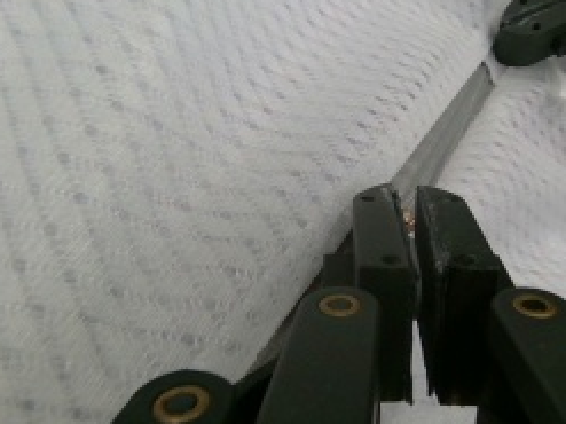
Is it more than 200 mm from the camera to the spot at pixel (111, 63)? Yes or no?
no

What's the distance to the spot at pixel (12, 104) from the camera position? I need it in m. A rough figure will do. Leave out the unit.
0.11

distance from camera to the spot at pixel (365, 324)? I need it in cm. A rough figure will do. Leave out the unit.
7

